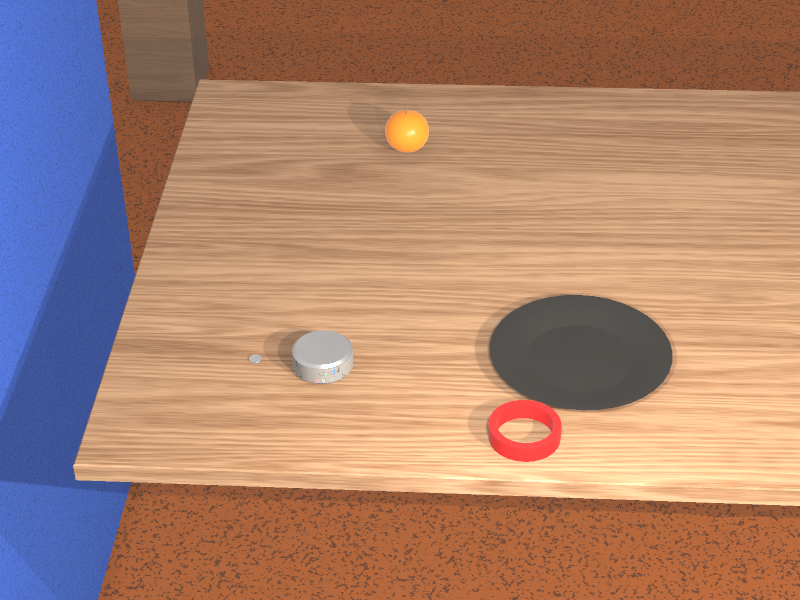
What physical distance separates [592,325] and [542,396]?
188 millimetres

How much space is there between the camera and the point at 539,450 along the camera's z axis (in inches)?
84.06

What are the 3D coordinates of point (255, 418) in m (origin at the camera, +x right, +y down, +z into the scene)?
(-0.197, 0.162, 2.220)

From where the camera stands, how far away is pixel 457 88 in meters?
2.920

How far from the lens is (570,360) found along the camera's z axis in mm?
2302

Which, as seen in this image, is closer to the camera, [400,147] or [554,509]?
[400,147]

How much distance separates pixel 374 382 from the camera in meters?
2.276

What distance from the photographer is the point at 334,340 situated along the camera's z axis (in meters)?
2.296

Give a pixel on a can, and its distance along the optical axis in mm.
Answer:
(322, 357), 2267 mm

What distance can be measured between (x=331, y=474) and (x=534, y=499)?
45.53 inches

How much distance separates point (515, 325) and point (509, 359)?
76 mm

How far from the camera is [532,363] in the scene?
7.539 feet

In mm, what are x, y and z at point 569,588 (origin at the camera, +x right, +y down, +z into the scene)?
(316, 537, 3032)

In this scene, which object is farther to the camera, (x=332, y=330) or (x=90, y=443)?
(x=332, y=330)

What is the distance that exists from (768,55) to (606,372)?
2.592 metres

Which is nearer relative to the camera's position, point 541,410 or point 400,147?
point 541,410

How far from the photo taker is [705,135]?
278.2 centimetres

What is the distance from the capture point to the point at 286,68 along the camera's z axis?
460.8 cm
